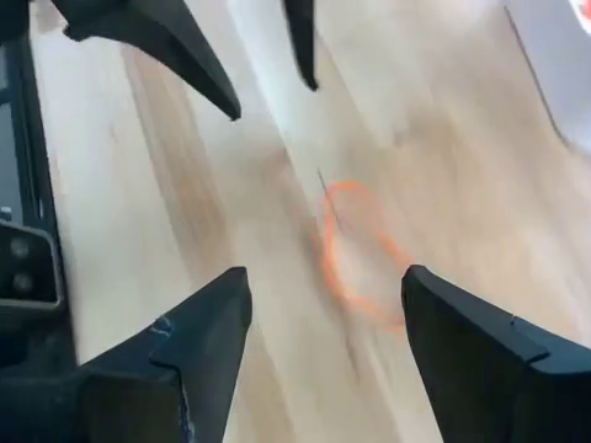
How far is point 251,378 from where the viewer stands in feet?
0.632

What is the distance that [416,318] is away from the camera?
96 mm

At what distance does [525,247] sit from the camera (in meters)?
0.193

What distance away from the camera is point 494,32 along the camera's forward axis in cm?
23.1

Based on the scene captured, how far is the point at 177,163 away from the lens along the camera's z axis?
0.236m

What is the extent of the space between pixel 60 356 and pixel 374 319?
0.163 metres

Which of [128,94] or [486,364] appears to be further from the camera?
[128,94]

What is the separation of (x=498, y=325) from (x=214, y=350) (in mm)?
51

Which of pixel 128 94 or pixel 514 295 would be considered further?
pixel 128 94

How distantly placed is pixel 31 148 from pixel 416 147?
0.239 meters

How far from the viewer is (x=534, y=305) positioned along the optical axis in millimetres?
184

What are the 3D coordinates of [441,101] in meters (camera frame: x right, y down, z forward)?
(0.081, -0.067, 0.223)

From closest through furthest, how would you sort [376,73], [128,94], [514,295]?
1. [514,295]
2. [376,73]
3. [128,94]

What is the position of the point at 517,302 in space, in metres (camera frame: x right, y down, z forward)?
(0.103, 0.037, 0.186)

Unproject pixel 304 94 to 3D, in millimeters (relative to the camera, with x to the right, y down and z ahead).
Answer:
(5, -76, 238)

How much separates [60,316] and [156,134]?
116mm

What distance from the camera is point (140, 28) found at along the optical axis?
0.461 ft

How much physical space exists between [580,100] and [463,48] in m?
0.073

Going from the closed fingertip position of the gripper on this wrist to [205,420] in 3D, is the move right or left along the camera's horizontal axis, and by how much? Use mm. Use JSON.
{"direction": "left", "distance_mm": 26}

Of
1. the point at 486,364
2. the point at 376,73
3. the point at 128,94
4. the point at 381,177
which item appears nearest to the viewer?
the point at 486,364

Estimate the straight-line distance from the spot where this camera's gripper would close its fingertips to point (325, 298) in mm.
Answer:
93

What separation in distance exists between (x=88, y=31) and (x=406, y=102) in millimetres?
161

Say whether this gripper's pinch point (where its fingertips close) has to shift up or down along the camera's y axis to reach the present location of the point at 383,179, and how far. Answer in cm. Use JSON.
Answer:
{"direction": "up", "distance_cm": 4.1}

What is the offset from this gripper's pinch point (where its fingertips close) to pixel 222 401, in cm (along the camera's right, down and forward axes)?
(-2.5, 1.8, -2.9)

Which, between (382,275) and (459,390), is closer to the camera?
(459,390)

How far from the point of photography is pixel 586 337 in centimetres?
17.7

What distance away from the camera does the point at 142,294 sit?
0.213m
